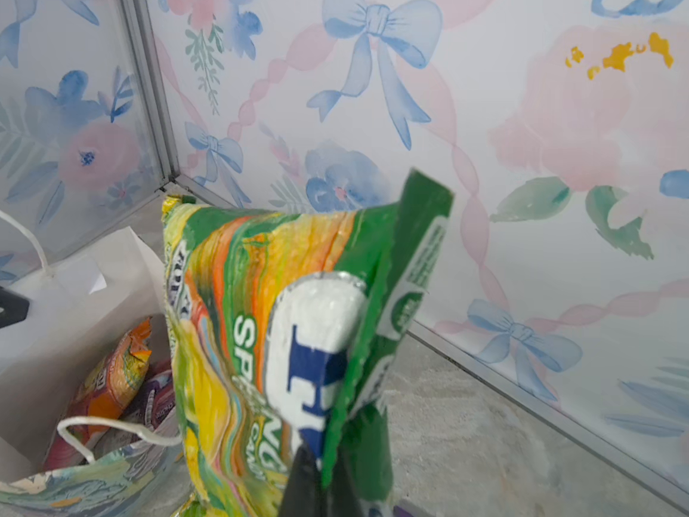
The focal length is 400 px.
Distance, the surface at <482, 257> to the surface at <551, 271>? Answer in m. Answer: Approximately 0.080 meters
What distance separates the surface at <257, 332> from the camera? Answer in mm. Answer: Approximately 106 millimeters
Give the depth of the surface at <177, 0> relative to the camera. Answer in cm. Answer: Approximately 55.6 centimeters
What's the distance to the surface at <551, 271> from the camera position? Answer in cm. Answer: Approximately 48.9 centimeters
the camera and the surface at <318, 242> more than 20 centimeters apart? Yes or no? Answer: No
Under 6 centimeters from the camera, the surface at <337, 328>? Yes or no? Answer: No
